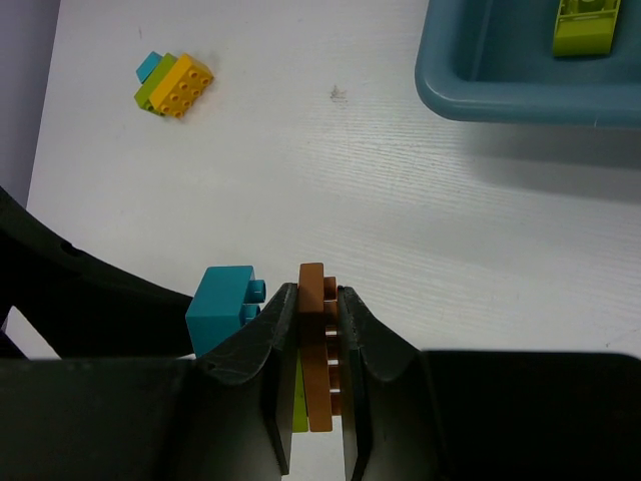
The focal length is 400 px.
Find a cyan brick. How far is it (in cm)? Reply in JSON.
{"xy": [223, 306], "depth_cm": 13.9}
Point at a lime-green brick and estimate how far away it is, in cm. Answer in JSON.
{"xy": [586, 22], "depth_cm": 24.0}
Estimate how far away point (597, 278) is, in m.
0.248
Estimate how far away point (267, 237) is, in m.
0.370
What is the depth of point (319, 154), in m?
0.349
